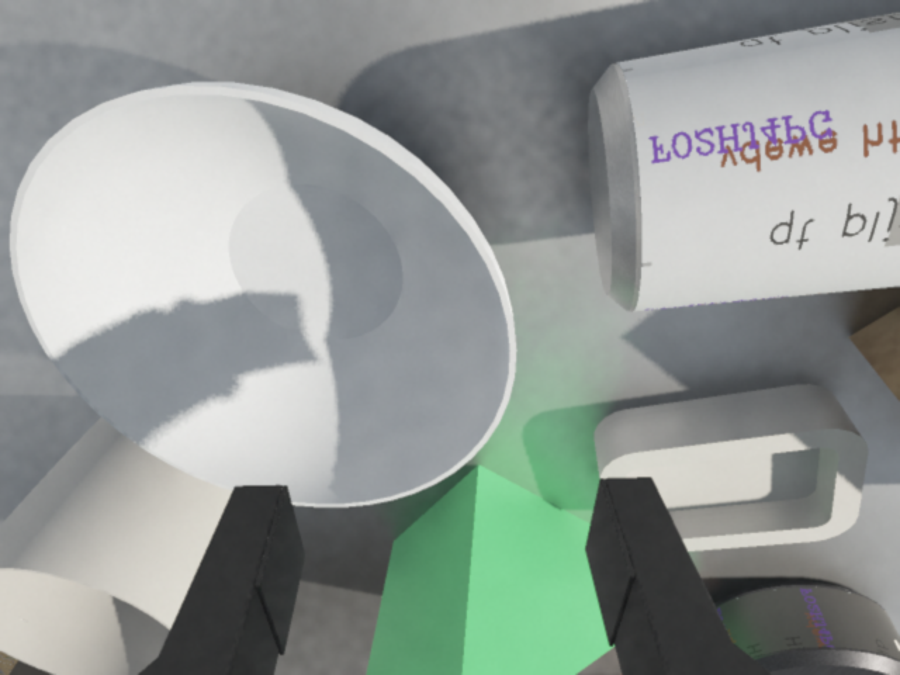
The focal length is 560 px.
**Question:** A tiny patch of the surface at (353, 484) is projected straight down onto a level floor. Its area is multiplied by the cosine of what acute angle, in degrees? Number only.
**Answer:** 77

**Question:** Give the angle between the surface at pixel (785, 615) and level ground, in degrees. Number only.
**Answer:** 90

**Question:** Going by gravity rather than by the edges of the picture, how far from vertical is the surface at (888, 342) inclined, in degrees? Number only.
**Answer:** 0

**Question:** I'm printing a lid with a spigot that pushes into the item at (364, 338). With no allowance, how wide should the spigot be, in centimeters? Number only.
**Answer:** 12.0

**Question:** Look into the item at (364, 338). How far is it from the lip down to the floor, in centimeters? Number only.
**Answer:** 4.1

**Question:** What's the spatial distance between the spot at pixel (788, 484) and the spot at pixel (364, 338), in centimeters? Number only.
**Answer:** 15.9

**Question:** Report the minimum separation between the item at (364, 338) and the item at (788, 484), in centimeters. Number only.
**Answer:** 5.5

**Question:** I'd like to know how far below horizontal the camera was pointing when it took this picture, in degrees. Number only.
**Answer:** 53

